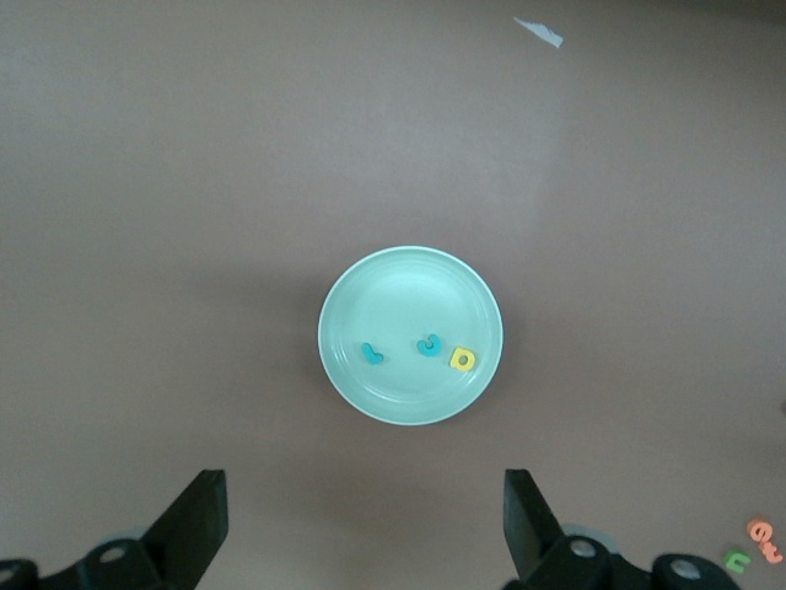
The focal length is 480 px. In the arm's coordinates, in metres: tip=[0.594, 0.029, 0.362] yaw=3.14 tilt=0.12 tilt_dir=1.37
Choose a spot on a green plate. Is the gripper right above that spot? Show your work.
Green plate: at (408, 294)
Where the gripper would land: (394, 288)
Error right in the picture ~ 0.015 m
Error up in the picture ~ -0.007 m
Picture right, in the arm's axes = (cos(yaw), sin(yaw)) = (cos(3.14), sin(3.14)) = (-1.000, 0.002)
Picture up, in the arm's axes = (-sin(yaw), cos(yaw)) = (-0.002, -1.000)
Move = error right * picture right + error up * picture up = 0.015 * (-1.000, 0.002) + (-0.007) * (-0.002, -1.000) = (-0.015, 0.007) m
Goal = tip + move = (0.594, 0.029) + (-0.015, 0.007) = (0.579, 0.036) m
Length of the move = sqrt((-0.015)**2 + 0.007**2) = 0.017 m
Lined up (within 0.02 m)? 0.017 < 0.02, so yes
